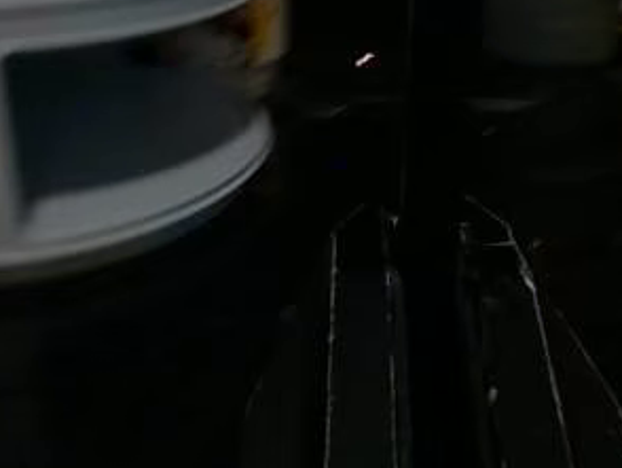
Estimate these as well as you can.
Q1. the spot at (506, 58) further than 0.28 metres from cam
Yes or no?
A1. Yes.

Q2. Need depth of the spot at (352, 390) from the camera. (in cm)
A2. The spot at (352, 390) sits 7.3 centimetres from the camera.

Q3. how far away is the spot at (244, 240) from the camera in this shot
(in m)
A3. The range from the camera to the spot at (244, 240) is 0.388 metres.

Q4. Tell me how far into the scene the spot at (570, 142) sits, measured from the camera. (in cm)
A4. The camera sees the spot at (570, 142) at a depth of 47.8 centimetres.

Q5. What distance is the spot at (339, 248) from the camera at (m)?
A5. Along the camera's viewing axis, the spot at (339, 248) is 0.091 metres out.

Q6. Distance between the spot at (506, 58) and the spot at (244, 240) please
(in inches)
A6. The 3D distance between the spot at (506, 58) and the spot at (244, 240) comes to 12.1 inches.

